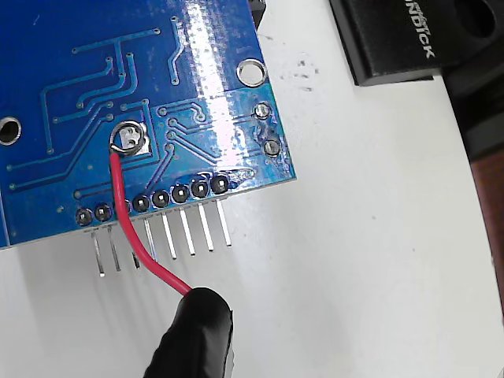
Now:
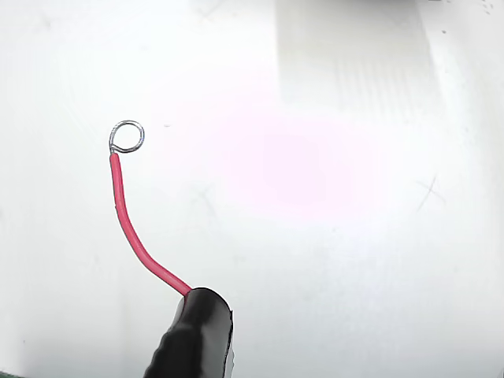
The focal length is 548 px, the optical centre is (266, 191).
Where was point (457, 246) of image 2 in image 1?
out of view
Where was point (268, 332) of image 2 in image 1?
out of view
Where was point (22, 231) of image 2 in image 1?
out of view
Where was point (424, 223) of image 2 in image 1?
out of view
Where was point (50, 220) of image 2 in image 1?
out of view
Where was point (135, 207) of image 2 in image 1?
out of view
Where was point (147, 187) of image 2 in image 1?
out of view
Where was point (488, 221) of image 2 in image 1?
out of view
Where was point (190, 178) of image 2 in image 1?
out of view
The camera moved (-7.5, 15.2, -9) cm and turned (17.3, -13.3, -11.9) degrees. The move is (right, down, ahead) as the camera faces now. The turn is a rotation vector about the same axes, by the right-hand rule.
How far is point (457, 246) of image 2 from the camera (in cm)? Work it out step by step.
In image 1: out of view, so can't triangulate
Estimated depth: about 16.6 cm
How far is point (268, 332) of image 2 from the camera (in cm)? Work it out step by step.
In image 1: out of view, so can't triangulate
Estimated depth: about 15.4 cm
